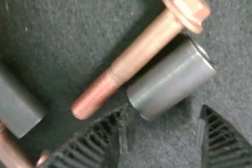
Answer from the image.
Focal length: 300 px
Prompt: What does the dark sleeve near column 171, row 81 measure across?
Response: about 1.9 cm

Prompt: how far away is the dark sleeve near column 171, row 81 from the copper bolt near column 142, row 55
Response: about 1.6 cm

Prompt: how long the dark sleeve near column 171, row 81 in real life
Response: about 3.9 cm

